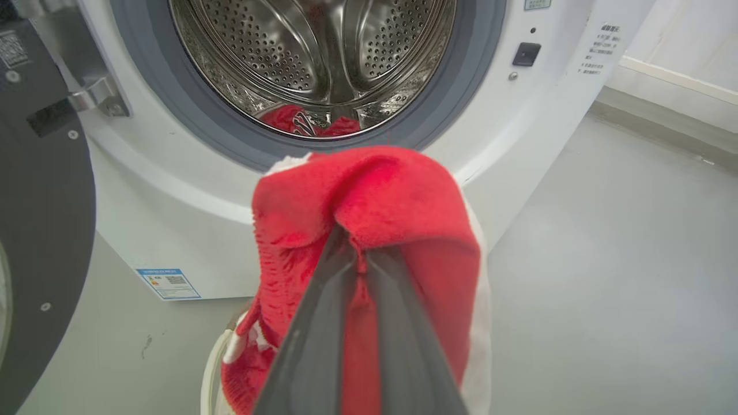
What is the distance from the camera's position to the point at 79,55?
0.234 meters

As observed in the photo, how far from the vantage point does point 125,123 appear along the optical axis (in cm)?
29.0

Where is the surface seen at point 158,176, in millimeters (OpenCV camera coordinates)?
(-247, -28, 331)

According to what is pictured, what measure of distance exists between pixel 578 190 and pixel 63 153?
1174 mm

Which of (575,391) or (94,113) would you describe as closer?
(94,113)

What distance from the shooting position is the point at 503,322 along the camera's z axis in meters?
0.577

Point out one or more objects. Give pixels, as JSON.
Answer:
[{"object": "red fabric", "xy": [392, 196]}]

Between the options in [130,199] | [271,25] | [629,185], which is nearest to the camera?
[130,199]

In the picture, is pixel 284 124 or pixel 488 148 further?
pixel 284 124

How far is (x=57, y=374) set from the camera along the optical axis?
44.6 cm

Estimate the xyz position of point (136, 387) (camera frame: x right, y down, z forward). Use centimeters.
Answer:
(-38.2, 31.1, 44.8)

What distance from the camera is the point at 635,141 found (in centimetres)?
119.4

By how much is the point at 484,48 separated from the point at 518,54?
0.040 metres

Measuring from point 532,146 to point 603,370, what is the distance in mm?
499

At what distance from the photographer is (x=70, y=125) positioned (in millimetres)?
228

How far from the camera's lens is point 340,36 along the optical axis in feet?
1.981

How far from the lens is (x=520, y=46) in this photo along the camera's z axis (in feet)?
0.905

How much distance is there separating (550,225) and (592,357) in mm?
354
